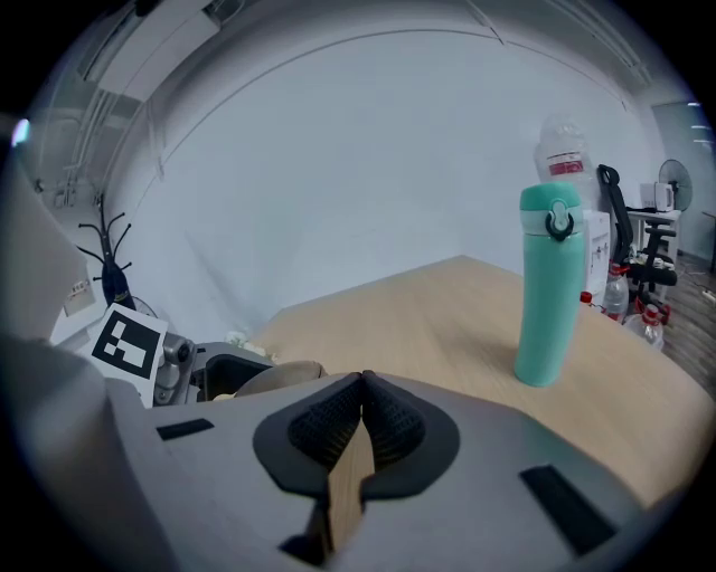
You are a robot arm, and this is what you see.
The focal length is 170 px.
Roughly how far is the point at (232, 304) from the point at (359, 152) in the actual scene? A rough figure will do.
The distance is about 123cm.
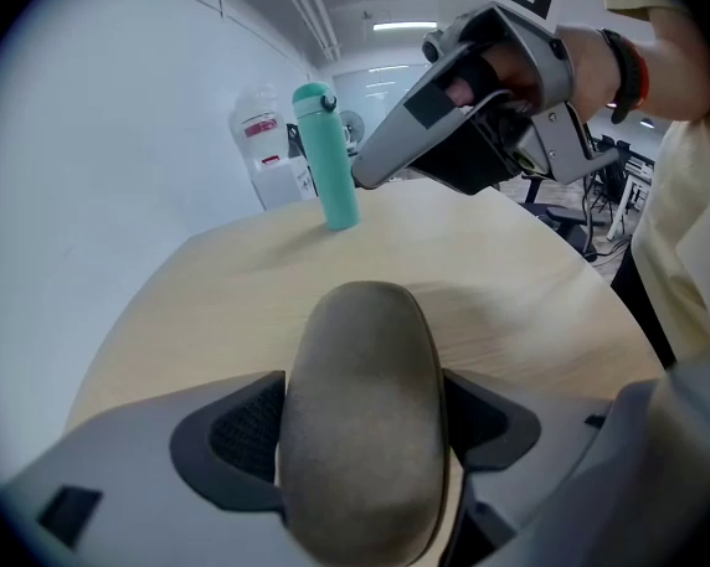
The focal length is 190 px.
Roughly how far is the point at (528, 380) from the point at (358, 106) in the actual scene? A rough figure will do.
The distance is about 550cm.
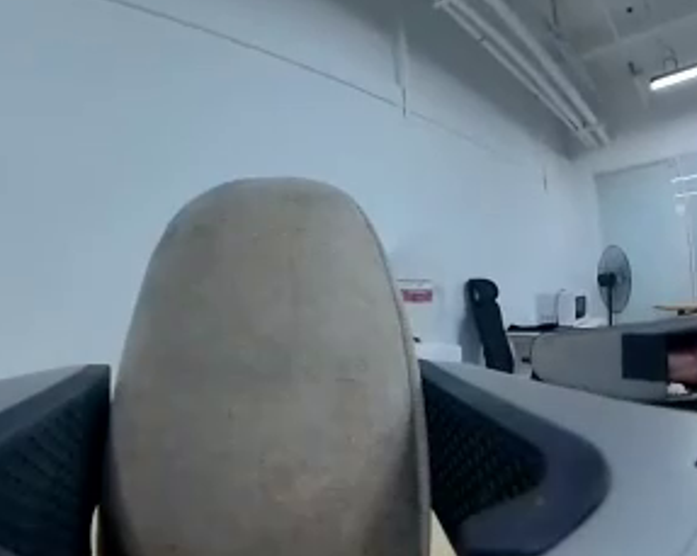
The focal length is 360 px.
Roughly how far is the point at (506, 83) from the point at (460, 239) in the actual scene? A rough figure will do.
The distance is about 222cm.
